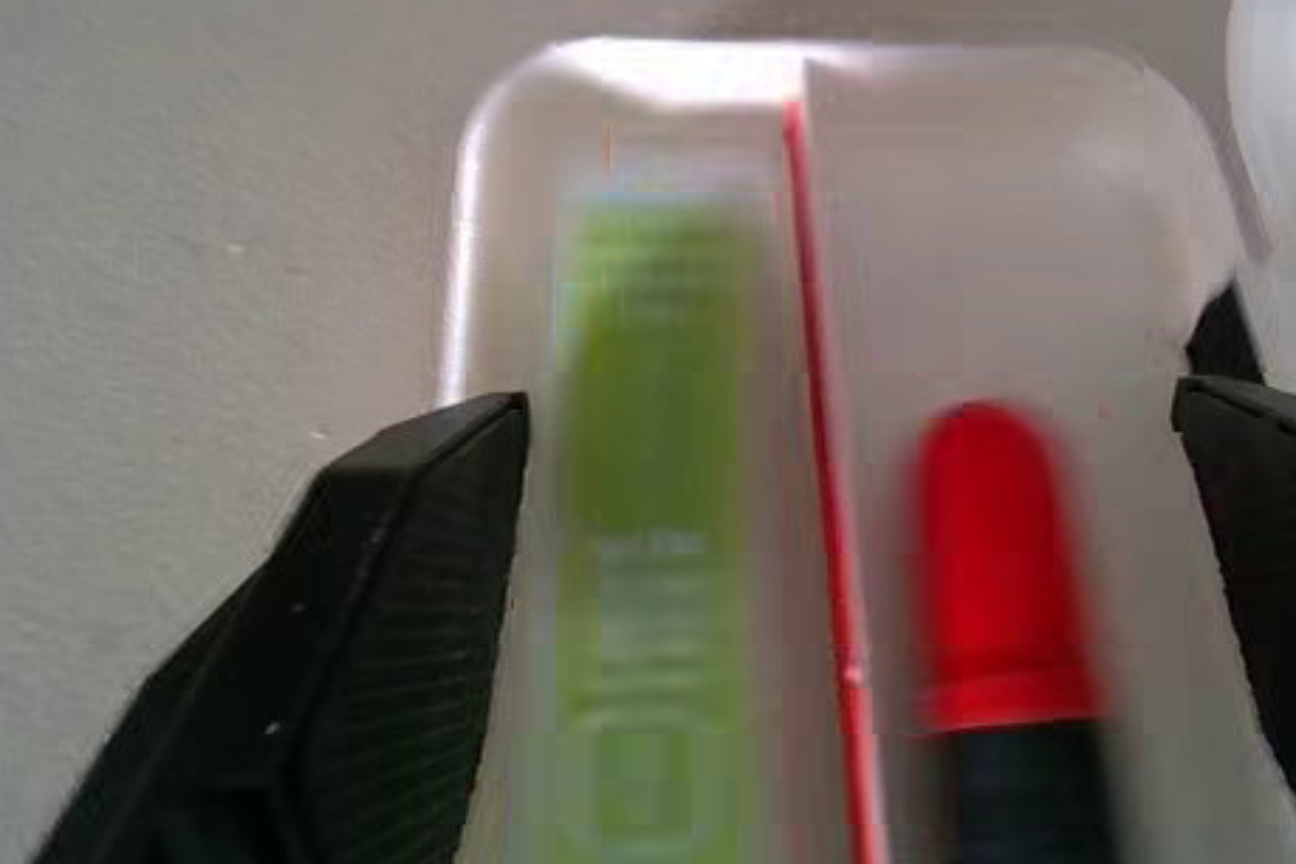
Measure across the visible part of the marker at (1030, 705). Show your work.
Physical size: about 1.9 cm
Edge pixels: (927, 723), (1102, 693)
Size in the image = sqrt((1102 - 927)^2 + (723 - 693)^2) = 178 px
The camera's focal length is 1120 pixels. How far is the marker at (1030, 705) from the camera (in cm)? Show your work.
Distance = focal length * physical size / size in the image = 1120 * 1.9 / 178 = 12.0 cm
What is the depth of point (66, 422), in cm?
12.9
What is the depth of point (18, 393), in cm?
13.0
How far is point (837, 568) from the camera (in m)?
0.119
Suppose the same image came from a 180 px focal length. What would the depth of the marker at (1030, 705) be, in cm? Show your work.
Distance = focal length * physical size / size in the image = 180 * 1.9 / 178 = 1.9 cm
